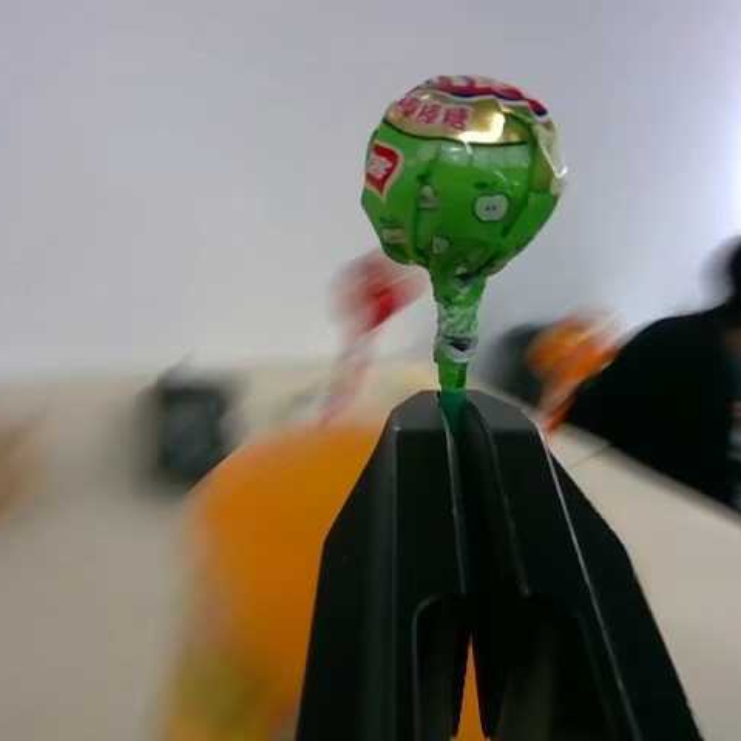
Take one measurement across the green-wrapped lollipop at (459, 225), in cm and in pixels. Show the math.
Physical span ≈ 2.9 cm
Edges: (365, 177), (516, 254)
Span in pixels = √((516 - 365)² + (254 - 177)²) = 169 px
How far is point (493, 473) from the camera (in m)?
0.070
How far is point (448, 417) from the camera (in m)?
0.093
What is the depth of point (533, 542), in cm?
6.2
